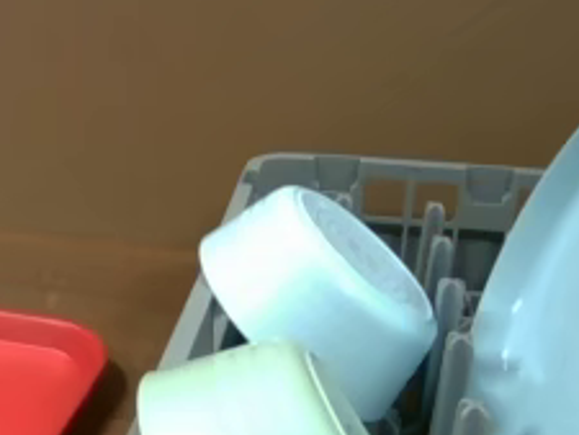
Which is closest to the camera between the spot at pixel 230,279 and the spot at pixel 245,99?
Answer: The spot at pixel 230,279 is nearer.
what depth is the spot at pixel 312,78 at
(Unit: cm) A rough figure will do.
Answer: Roughly 59 cm from the viewpoint.
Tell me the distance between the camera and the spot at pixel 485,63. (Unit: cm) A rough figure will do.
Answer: It's about 58 cm away.
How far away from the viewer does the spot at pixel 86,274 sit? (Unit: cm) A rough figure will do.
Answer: That's 60 cm.
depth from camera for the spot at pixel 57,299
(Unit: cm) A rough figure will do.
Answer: I'd estimate 56 cm.
